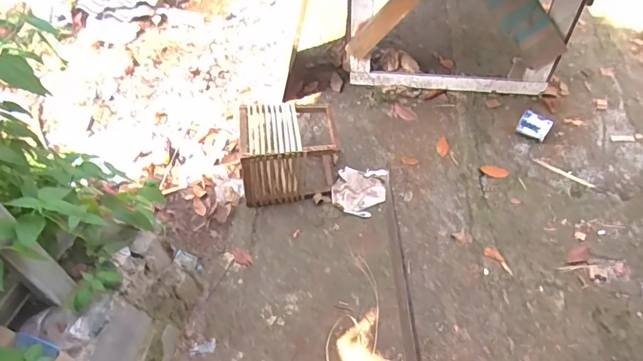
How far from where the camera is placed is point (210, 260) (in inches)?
65.97

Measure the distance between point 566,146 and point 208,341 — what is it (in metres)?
1.705

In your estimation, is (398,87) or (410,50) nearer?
(398,87)

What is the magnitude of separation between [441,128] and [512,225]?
0.659 meters

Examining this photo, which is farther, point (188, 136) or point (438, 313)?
point (188, 136)

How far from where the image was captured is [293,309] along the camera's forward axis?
1.539 meters

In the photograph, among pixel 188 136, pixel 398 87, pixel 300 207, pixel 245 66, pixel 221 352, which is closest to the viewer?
pixel 221 352

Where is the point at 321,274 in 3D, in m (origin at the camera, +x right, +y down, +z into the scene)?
(-0.001, 0.338, 1.611)

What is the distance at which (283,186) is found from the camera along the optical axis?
1.735 meters

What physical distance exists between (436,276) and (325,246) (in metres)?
0.416

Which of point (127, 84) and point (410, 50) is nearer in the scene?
point (127, 84)

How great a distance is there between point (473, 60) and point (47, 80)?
7.232 feet

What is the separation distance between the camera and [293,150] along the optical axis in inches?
64.27

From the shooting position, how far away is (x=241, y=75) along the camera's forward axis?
2.412m

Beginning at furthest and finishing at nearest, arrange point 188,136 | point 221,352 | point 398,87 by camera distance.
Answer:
point 398,87 → point 188,136 → point 221,352

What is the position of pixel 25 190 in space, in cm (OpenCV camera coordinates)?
(-67.3, 2.3, 101.6)

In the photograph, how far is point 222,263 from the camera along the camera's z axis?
5.452ft

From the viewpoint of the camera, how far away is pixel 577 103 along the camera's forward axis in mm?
2186

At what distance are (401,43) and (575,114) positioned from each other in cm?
98.6

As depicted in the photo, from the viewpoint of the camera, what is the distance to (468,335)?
144.0cm

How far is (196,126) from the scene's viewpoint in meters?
2.077

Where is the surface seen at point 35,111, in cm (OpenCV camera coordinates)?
(-130.3, -31.5, 203.2)

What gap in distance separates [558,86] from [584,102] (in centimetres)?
14.6
